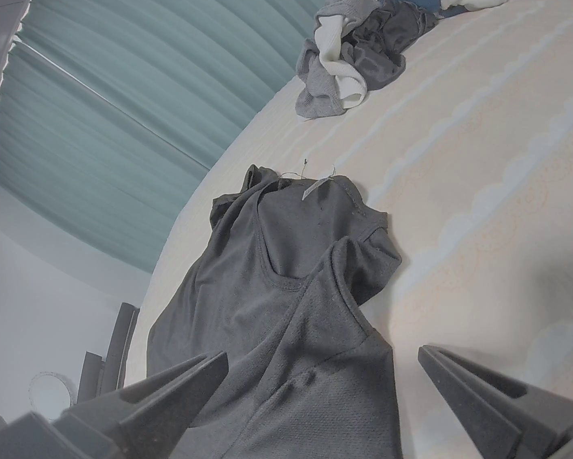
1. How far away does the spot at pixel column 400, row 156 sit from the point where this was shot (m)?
about 0.157 m
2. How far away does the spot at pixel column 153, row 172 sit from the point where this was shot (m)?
about 1.616 m
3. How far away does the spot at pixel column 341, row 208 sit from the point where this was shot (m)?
about 0.162 m
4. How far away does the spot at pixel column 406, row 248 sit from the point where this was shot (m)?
about 0.115 m
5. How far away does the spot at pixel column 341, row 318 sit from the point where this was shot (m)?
about 0.108 m
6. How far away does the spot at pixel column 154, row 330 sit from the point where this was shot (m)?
about 0.456 m
